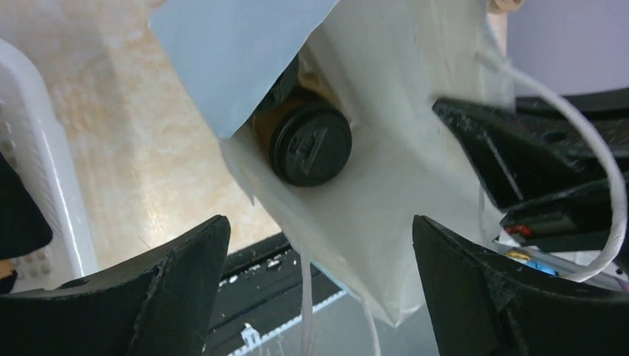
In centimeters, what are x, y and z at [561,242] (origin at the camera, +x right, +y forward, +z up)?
(12.0, 15.7, -3.2)

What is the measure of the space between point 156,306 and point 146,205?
0.322 meters

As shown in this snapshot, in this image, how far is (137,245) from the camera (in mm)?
368

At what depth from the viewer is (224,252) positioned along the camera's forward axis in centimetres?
13.9

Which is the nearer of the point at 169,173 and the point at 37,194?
the point at 37,194

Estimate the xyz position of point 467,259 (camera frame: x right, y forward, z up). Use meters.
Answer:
(0.042, 0.091, -0.023)

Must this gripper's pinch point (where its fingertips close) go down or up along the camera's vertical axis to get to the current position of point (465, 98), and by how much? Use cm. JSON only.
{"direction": "up", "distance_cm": 6.7}

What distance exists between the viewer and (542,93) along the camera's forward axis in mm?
161

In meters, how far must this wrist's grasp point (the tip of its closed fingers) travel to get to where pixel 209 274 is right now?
0.053

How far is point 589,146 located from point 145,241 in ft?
1.332

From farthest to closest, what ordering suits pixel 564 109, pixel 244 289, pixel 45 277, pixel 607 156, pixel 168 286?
pixel 244 289
pixel 45 277
pixel 564 109
pixel 607 156
pixel 168 286

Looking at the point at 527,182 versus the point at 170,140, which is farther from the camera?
the point at 170,140

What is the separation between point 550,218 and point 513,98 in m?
0.065

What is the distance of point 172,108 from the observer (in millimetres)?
357

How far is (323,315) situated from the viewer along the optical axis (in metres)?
0.538

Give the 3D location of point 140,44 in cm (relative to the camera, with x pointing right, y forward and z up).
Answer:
(-18.5, 32.8, 13.8)

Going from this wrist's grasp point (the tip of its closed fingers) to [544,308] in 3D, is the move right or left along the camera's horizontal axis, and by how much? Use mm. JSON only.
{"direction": "right", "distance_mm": 43}

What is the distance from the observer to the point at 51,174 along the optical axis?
0.232 m

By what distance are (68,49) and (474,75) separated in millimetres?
352

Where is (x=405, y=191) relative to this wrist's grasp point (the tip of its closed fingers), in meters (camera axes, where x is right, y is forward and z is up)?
(0.065, 0.096, 0.009)

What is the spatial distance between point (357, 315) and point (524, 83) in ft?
1.691

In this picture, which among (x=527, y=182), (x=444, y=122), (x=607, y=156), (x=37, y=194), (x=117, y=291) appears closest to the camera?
(x=117, y=291)

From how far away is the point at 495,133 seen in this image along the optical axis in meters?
0.174

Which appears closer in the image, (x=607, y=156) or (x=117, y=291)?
(x=117, y=291)

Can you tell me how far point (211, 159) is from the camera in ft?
1.290

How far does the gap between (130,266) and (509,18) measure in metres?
0.809

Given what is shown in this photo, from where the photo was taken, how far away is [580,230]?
146mm
